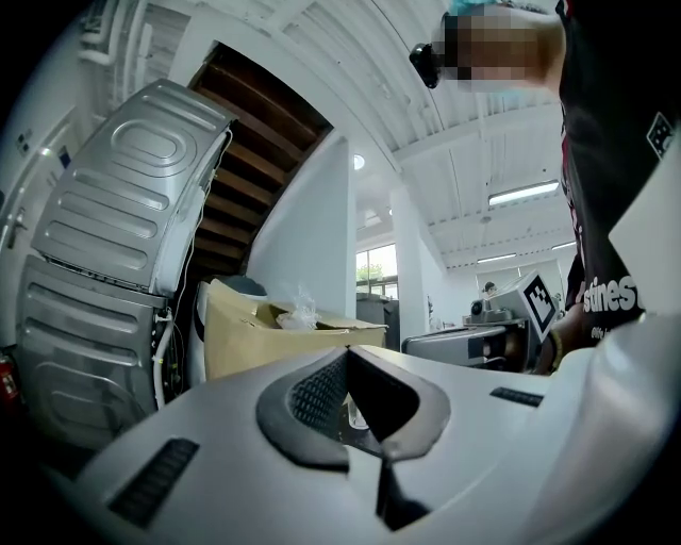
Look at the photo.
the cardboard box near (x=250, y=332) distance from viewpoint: 29.1 cm
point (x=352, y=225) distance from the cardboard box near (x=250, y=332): 91.2 cm
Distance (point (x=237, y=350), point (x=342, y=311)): 62.3 cm
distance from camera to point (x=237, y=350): 28.9 cm
